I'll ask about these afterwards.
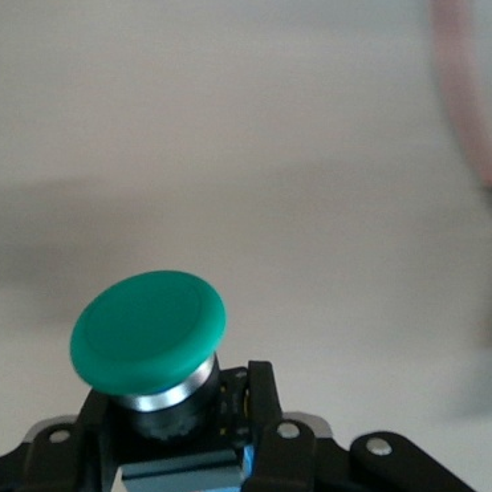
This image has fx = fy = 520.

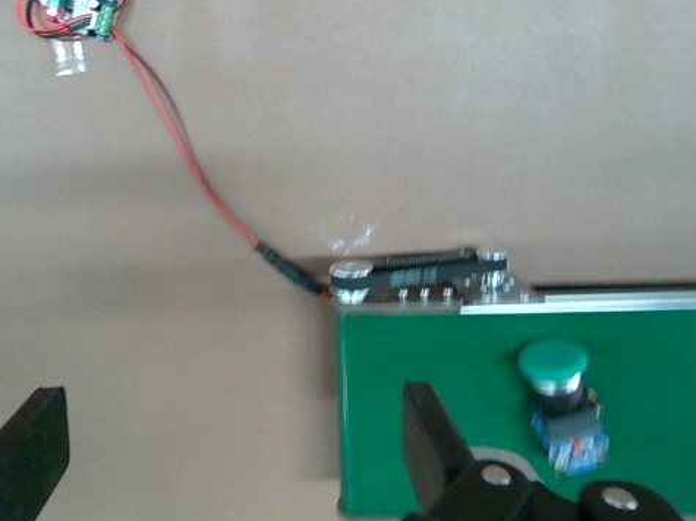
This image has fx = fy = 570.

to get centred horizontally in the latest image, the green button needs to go left.
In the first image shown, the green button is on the left.
